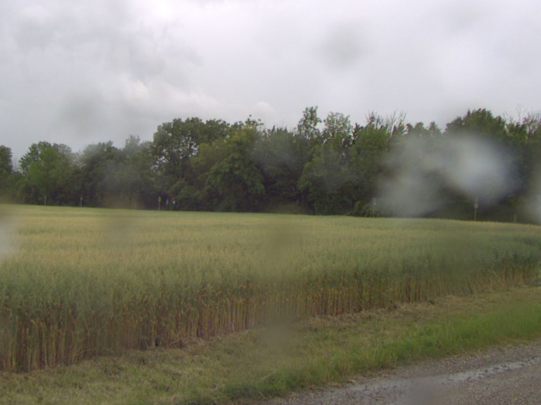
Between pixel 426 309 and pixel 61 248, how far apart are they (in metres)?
6.56

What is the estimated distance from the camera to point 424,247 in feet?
46.7

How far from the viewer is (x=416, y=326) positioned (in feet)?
31.7

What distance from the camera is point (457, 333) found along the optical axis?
332 inches

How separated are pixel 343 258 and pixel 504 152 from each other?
197ft

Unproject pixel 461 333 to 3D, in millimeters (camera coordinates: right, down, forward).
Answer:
(2340, 1603, 8470)

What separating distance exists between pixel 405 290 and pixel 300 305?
332cm

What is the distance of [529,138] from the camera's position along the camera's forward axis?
67.6 metres

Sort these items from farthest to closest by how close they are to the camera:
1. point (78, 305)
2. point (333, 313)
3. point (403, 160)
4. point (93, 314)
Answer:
point (403, 160)
point (333, 313)
point (93, 314)
point (78, 305)

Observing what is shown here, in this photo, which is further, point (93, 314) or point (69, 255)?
point (69, 255)

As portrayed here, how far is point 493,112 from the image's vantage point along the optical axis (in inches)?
2808

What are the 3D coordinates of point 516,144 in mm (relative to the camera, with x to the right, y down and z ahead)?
(23607, -5420, 67885)

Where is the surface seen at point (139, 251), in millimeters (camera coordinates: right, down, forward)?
(-2287, 829, 10781)

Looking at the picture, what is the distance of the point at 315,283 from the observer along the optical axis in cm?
1100

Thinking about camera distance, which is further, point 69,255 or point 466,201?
point 466,201

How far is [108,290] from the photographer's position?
289 inches

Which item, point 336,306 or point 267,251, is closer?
point 336,306

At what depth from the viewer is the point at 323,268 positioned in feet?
36.1

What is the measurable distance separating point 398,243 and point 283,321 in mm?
5447

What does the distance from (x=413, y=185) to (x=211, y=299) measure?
69644 mm

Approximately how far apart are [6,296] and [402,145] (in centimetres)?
7886

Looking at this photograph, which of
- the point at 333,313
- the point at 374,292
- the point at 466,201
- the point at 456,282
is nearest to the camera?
the point at 333,313

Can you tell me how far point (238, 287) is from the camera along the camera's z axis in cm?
954
